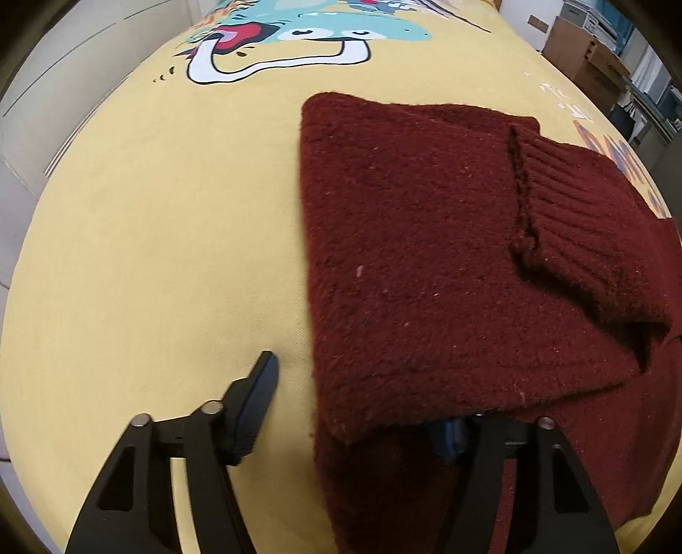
true distance the yellow bedsheet located at (149,255) to the dark red knit sweater located at (418,238) (meters)	0.151
the yellow bedsheet located at (149,255) camera depth (meters)	0.128
farther one between the dark red knit sweater located at (418,238) and point (297,116)	point (297,116)
